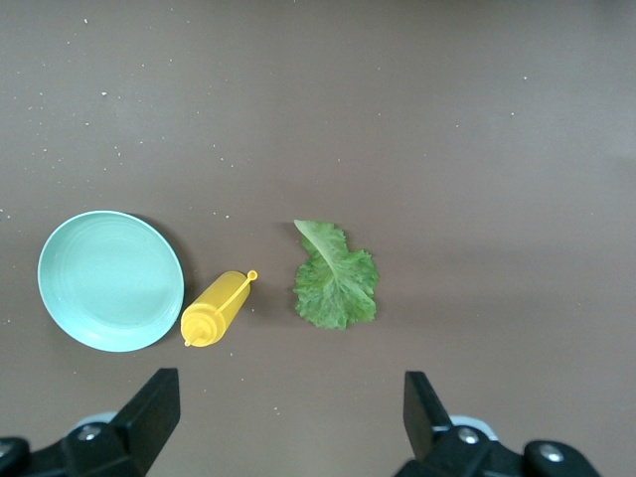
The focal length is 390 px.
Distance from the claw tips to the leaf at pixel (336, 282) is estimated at 36.0 cm.
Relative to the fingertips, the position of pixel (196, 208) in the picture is higher.
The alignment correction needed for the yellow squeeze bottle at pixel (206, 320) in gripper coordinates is 10.3 cm left and 4.8 cm down.
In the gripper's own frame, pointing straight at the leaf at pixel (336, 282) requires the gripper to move down.
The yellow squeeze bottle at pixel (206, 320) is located 25.1 cm from the end effector's fingertips.
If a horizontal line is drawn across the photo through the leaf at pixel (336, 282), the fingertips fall below it.
